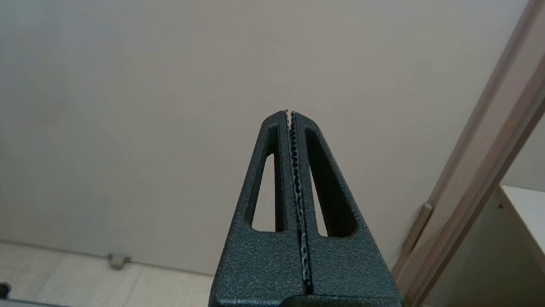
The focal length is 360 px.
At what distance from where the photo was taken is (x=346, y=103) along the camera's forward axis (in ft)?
1.802

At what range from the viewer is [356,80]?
53.0 cm

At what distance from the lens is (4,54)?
554mm

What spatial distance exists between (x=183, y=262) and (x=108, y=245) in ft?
0.569

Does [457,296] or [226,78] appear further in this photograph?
[457,296]

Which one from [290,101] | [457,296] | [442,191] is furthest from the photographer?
[457,296]

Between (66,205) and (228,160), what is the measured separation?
39.0cm

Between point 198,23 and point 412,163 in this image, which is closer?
point 198,23

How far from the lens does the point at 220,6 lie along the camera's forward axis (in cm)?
47.9

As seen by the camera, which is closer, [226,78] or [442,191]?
[226,78]

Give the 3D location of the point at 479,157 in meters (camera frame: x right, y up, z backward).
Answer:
(0.334, -0.007, -0.602)

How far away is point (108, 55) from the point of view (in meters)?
0.537

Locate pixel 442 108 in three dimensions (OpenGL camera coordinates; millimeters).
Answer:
(256, 67, -558)

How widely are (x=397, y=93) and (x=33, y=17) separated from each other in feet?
1.817

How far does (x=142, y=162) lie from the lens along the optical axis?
2.131 ft

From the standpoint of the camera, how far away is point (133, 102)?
1.900 feet

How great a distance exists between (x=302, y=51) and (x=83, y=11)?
32.2cm

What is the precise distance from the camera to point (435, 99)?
54.8 centimetres

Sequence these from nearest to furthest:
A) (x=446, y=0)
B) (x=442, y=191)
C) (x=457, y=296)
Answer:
(x=446, y=0)
(x=442, y=191)
(x=457, y=296)

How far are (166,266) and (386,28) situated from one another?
0.662m

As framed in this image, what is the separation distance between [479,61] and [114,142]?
590 millimetres

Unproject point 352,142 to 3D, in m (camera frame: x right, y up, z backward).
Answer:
(0.127, 0.019, -0.595)

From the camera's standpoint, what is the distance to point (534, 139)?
22.35 inches
